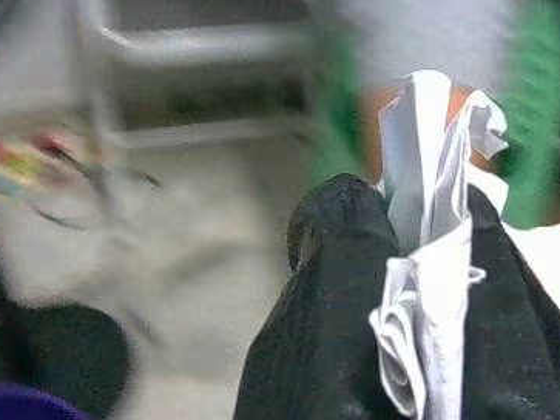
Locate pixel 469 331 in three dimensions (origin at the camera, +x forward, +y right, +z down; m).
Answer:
(0.060, 0.018, 0.012)

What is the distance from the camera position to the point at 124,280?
1134 mm

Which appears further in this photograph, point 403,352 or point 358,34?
point 358,34

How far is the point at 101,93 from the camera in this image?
1.150 meters

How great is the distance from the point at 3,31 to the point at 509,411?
0.628 m

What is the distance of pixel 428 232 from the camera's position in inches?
3.06

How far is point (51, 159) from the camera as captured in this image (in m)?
1.378

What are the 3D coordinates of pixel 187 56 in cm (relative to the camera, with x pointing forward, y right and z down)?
(102.6, -14.8, -24.7)

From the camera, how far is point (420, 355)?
6.0 centimetres

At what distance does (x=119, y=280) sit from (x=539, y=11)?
0.803m

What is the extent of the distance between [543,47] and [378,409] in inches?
34.26

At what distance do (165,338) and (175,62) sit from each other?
1.451ft

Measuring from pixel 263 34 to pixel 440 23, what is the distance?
464 millimetres

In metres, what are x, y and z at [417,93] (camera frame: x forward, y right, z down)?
(0.089, 0.020, -0.017)

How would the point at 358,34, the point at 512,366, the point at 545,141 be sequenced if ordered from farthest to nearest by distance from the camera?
1. the point at 545,141
2. the point at 358,34
3. the point at 512,366

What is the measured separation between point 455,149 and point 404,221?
1.2 cm

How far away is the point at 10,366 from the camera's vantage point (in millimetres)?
959

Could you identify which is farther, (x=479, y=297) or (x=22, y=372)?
(x=22, y=372)

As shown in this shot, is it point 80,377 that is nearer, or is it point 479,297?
point 479,297

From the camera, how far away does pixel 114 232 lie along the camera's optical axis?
1.227 m

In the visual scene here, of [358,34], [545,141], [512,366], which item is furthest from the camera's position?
[545,141]

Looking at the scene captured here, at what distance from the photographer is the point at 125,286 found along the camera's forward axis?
112.1cm

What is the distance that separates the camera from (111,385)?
0.944 m
